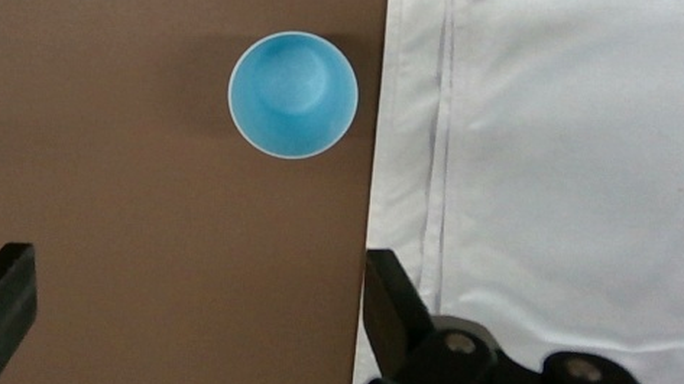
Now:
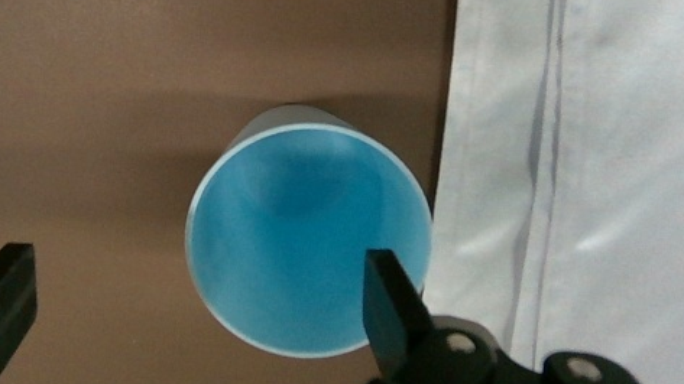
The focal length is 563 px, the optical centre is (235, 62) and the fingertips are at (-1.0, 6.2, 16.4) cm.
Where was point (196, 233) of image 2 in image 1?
[232, 92]
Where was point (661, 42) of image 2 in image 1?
out of view
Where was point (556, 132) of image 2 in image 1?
[451, 55]
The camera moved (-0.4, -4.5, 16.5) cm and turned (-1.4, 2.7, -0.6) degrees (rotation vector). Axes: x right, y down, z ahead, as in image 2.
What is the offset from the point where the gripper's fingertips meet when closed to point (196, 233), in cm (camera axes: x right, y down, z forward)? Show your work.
Same point in image 1: (232, 92)
Lens distortion: small
With the camera's turn undone = (232, 92) rotated by (1.4, -2.7, 0.6) degrees = (205, 78)
Parallax in y = 78 - 233 = -155 px
Pixels from centre = 78 - 62 = 16 px
Depth = (focal length * move down - pixels from centre * move ahead) / parallax = (563 * (-4.5) - 16 * 16.5) / (-155) = (-2533.5 - 264) / (-155) = -2797.5 / (-155) = 18.0 cm
Right of the camera = (x - centre x) * depth / focal length = (196 - 235) * 18.0 / 563 = -1.2 cm
Down from the camera = (y - centre y) * depth / focal length = (233 - 62) * 18.0 / 563 = 5.5 cm
From the fingertips = (right, down, depth) - fingertips = (-1.2, 5.5, 18.0) - (-1.0, 6.2, 16.4) = (-0.2, -0.7, 1.6) cm
Between the fingers? no
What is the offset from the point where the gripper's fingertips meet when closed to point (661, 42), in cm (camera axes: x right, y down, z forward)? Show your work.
Same point in image 1: out of view, so can't triangulate
Depth ≈ 23.8 cm
Right of the camera ≈ 18.2 cm
Down from the camera ≈ -0.9 cm
From the fingertips = (right, down, depth) - fingertips = (18.2, -0.9, 23.8) - (-1.0, 6.2, 16.4) = (19.2, -7.1, 7.4) cm
Between the fingers? no
